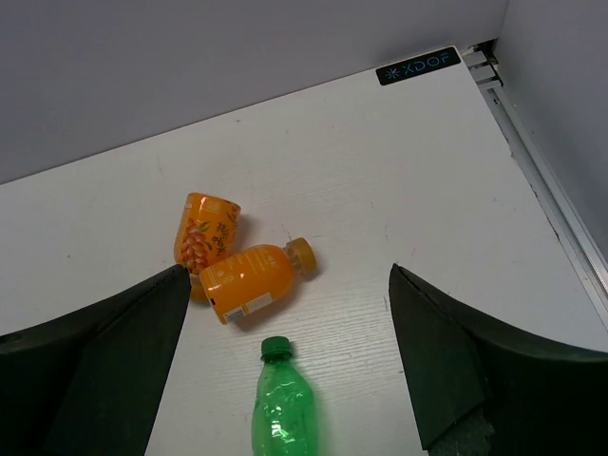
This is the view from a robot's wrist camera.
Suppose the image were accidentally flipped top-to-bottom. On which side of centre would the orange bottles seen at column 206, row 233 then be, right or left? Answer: Left.
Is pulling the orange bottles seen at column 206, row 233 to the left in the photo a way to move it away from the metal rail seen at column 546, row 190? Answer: Yes.
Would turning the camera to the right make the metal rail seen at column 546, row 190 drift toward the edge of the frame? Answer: No.
